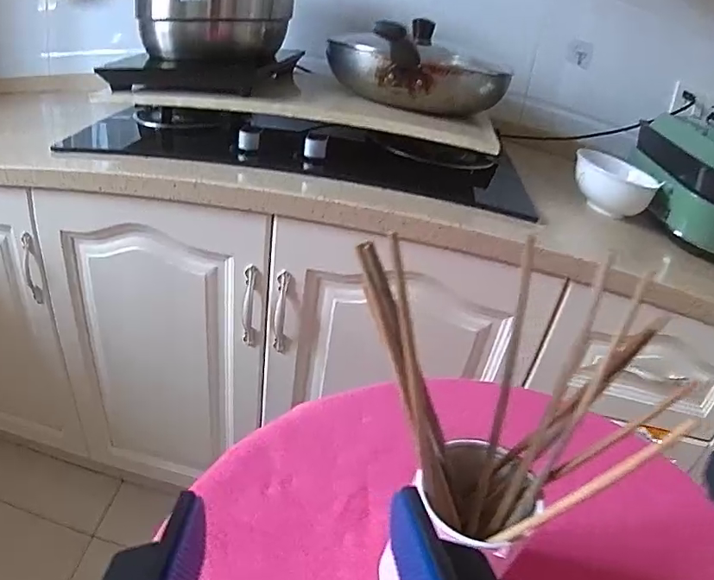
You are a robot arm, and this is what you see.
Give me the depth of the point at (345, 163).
about 30.5 inches
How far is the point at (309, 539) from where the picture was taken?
about 13.7 inches
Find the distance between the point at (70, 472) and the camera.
about 42.4 inches
